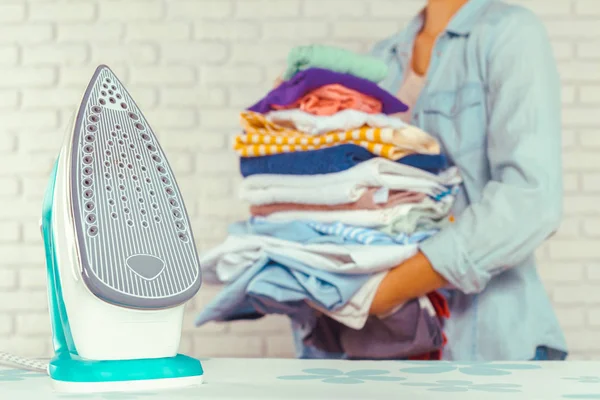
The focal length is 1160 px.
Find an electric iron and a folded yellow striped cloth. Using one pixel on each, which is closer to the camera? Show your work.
Electric iron: pixel (116, 251), depth ≈ 109.3 cm
Folded yellow striped cloth: pixel (299, 141), depth ≈ 167.9 cm
Compare the depths: 109.3 < 167.9
Answer: electric iron
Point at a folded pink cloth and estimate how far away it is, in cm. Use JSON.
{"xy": [348, 206], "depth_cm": 164.8}
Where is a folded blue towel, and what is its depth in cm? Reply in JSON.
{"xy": [330, 162], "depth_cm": 163.3}
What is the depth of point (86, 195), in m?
1.10
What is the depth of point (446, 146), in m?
1.80
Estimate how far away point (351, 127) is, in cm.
166.8
